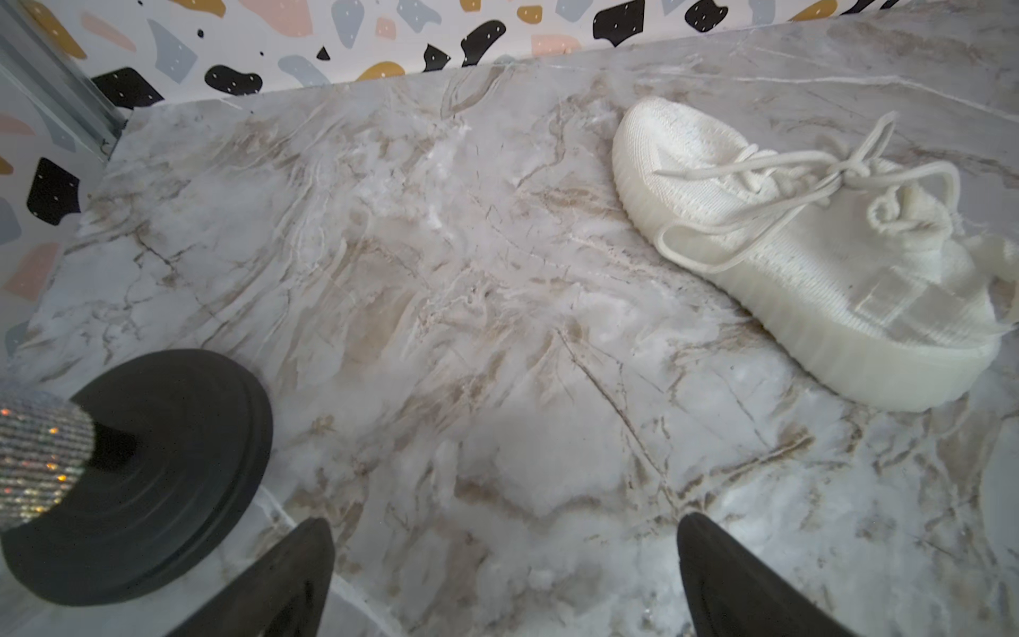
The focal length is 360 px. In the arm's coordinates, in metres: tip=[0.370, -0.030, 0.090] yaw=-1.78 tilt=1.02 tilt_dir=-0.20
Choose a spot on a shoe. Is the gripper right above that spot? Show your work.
Shoe: at (819, 233)
Spot straight below the gripper: (505, 548)
Error right in the picture ≈ 0.159 m
Error up in the picture ≈ 0.128 m
Picture right, in the arm's axes = (cos(yaw), sin(yaw)) = (cos(-1.78), sin(-1.78)) = (-0.208, -0.978)
Picture up, in the arm's axes = (-sin(yaw), cos(yaw)) = (0.978, -0.208)
Move = error right × picture right + error up × picture up = 0.159 × (-0.208, -0.978) + 0.128 × (0.978, -0.208) = (0.092, -0.182) m
Target = tip + move = (0.370, -0.030) + (0.092, -0.182) = (0.462, -0.212) m
Distance to move = √(0.092² + (-0.182)²) = 0.204 m
Lined up (within 0.02 m)? 0.204 ≥ 0.02, so no
